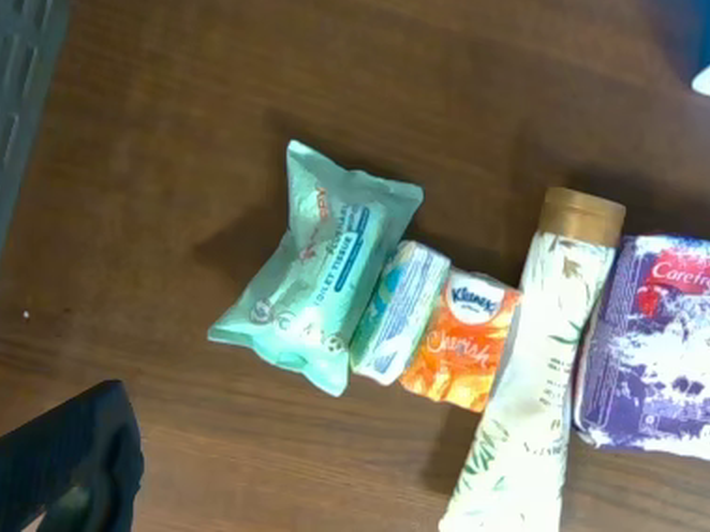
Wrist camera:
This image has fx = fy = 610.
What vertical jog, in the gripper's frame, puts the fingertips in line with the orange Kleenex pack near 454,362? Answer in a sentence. The gripper's vertical error to the orange Kleenex pack near 454,362, expressed in its own frame, is 165 mm down.
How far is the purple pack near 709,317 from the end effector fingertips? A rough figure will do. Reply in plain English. Distance from the fingertips to the purple pack near 709,317: 283 mm.
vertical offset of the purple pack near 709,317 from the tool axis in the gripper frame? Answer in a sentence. The TCP, moving up or down in the end effector's frame to center on the purple pack near 709,317, needs to go 135 mm down.
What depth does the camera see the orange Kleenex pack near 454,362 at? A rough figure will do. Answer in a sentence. The orange Kleenex pack near 454,362 lies at roughly 346 mm from the camera.
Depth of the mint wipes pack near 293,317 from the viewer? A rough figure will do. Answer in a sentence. In this image, the depth of the mint wipes pack near 293,317 is roughly 320 mm.
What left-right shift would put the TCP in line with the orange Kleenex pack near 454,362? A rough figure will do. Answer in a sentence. The side offset from the fingertips to the orange Kleenex pack near 454,362 works out to 7 mm right.
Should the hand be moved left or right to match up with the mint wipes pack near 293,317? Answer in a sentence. With respect to the fingers, the mint wipes pack near 293,317 is located on the left.
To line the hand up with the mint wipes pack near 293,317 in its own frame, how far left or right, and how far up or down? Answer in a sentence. In the end effector's frame, pointing the fingers straight at the mint wipes pack near 293,317 calls for a shift of 78 mm left and 126 mm down.
